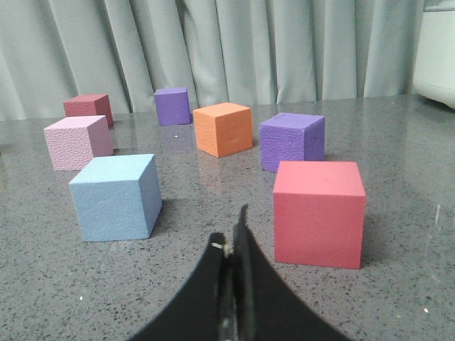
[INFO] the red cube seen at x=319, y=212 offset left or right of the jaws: 2.4 in to the right
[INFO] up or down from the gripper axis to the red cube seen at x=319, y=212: down
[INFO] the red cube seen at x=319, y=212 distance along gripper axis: 4.6 in
